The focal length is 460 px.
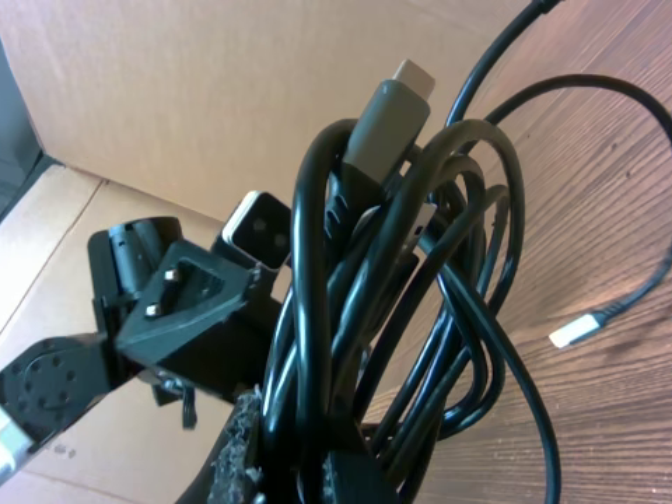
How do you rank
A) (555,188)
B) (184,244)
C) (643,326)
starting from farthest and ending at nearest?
(555,188) → (643,326) → (184,244)

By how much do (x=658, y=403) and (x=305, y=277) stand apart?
0.812 ft

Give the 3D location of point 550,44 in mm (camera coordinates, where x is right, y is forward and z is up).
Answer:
(223, 483, 217)

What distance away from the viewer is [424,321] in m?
0.562

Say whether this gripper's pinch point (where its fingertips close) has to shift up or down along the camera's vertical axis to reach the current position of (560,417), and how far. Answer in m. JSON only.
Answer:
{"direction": "down", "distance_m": 0.074}

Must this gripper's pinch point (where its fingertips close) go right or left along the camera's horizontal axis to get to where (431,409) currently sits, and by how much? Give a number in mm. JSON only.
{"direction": "right", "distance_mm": 36}

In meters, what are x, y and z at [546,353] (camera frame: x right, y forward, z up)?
(0.152, 0.337, -0.073)

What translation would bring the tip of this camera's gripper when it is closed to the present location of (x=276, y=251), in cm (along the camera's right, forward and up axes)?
(-3.3, 20.3, 3.5)

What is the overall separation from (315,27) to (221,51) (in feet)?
0.513

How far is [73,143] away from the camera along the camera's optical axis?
3.117 ft

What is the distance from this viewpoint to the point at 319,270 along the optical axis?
0.277 ft

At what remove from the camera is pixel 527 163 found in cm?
45.0

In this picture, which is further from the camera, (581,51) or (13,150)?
(13,150)

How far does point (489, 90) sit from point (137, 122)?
62.7 cm

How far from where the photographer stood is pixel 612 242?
0.311m

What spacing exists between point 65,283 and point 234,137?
0.519 m

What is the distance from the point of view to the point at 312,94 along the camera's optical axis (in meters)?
0.698

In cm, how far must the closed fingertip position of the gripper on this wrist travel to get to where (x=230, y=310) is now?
10.9

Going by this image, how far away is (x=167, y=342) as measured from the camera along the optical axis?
21.2 cm

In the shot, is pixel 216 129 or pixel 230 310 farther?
pixel 216 129

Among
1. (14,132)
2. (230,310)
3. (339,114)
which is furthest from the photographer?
(14,132)

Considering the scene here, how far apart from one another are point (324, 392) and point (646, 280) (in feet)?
0.878

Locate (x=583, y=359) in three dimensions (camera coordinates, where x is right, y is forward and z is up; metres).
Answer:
(0.159, 0.302, -0.069)

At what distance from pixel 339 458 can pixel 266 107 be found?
2.411 ft

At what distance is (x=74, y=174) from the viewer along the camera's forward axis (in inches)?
43.08

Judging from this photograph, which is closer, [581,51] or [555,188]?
[555,188]

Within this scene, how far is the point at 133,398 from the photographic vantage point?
2.971 feet
